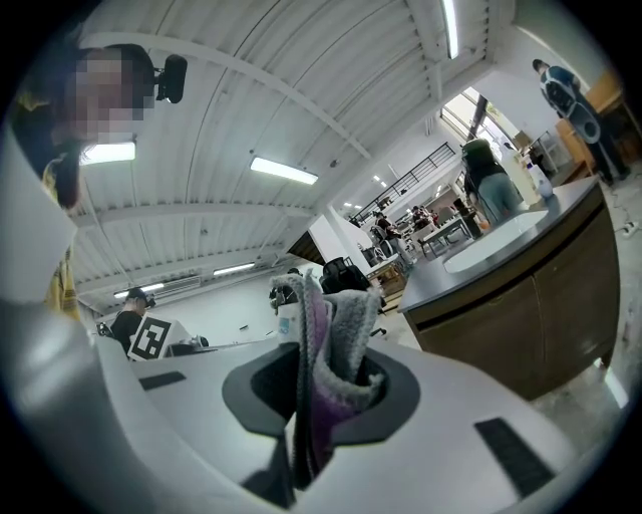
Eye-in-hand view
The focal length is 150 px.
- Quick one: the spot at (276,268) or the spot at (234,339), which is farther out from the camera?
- The spot at (276,268).
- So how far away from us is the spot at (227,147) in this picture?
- Around 4.6 feet.
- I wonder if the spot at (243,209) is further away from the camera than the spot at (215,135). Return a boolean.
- True
